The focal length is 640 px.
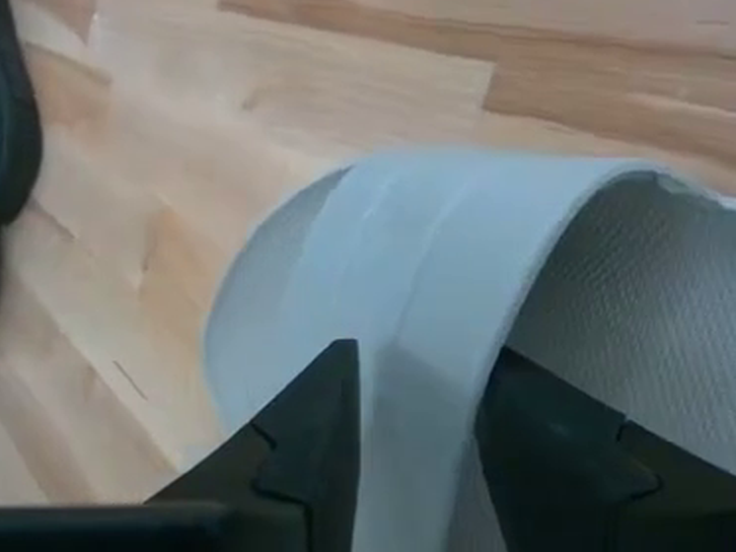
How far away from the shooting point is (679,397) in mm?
134

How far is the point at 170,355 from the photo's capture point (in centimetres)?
27.0

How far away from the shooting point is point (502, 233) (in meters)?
0.103

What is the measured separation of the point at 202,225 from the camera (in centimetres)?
26.7

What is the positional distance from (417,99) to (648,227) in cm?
8.6

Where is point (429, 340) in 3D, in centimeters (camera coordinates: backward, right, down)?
(-10.6, 1.0, 1.0)

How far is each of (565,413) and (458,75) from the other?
0.134 meters

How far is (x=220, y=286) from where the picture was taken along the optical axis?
9.73 inches

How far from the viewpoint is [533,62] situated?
0.172m

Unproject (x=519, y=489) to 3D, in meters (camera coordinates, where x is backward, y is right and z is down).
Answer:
(-0.083, 0.019, 0.027)

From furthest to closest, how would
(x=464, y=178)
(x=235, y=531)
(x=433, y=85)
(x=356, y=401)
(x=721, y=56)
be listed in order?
(x=433, y=85)
(x=721, y=56)
(x=464, y=178)
(x=356, y=401)
(x=235, y=531)

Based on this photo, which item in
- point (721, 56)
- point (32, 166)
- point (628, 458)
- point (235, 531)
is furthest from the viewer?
point (32, 166)

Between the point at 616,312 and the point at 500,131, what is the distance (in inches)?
2.43

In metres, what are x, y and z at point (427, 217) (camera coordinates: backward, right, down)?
(-0.118, 0.011, -0.011)

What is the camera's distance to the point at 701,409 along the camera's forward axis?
131 millimetres

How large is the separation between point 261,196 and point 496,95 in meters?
0.102

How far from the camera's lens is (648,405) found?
0.137 meters

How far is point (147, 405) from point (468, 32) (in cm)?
19.9

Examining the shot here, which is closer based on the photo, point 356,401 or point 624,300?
point 356,401

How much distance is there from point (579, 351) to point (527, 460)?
0.073 m

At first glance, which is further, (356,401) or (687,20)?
(687,20)

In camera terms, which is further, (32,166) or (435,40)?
(32,166)

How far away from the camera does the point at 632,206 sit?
139 millimetres
